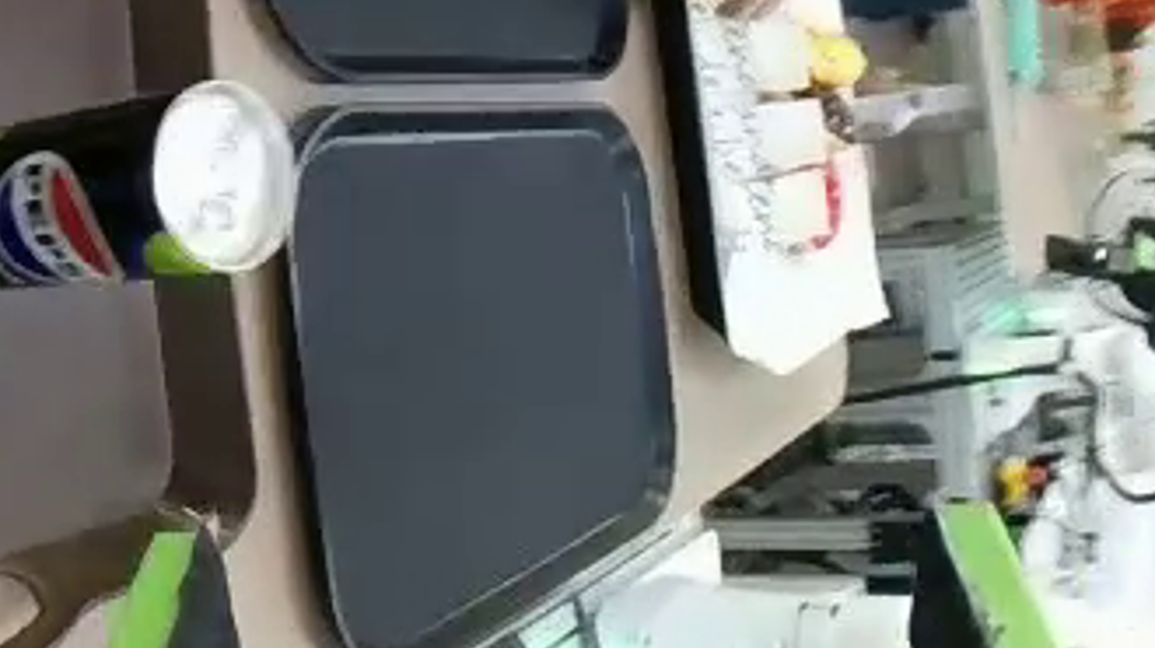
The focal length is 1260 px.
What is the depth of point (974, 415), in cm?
254.2
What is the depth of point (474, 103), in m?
0.662
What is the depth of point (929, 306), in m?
2.695
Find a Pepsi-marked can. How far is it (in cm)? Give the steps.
Pixel: (173, 183)
Edges: (103, 107), (120, 278)
Span in pixels = sqrt((120 - 103)^2 + (278 - 107)^2) = 172 px
True span: about 4.6 cm
Distance from the camera = focal length * true span / span in pixels = 1260 * 4.6 / 172 = 33.7 cm
